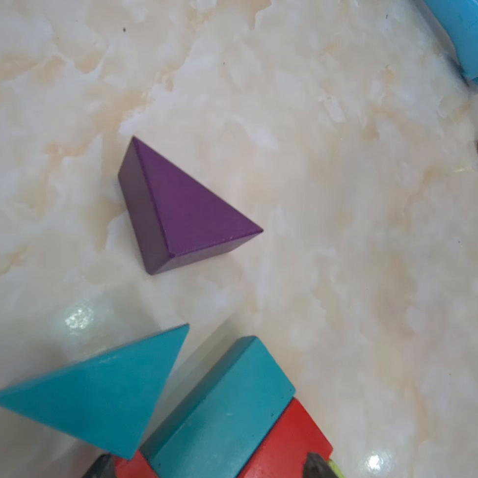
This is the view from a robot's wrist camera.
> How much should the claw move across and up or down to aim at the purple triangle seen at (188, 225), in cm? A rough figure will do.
Translate 1 centimetre to the left and 5 centimetres up.
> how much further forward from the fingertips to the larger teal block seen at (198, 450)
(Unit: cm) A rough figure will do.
The larger teal block seen at (198, 450): 2 centimetres.
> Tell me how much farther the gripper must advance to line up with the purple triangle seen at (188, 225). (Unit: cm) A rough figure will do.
That'd be 5 centimetres.
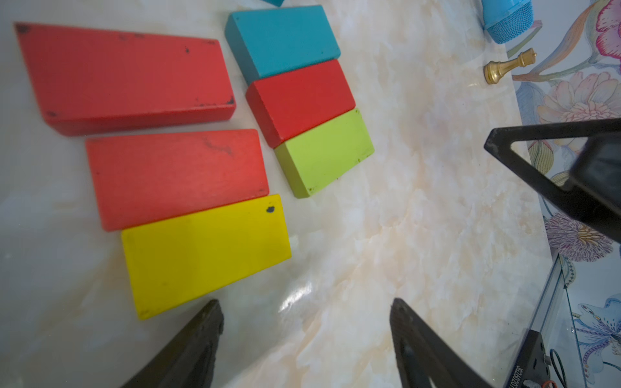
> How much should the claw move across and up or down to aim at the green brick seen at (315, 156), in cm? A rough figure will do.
Translate 0 centimetres to the right and 5 centimetres up.
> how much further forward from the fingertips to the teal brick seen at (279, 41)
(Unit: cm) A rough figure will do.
The teal brick seen at (279, 41): 7 centimetres.
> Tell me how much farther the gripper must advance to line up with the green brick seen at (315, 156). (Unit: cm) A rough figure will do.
That'd be 5 centimetres.
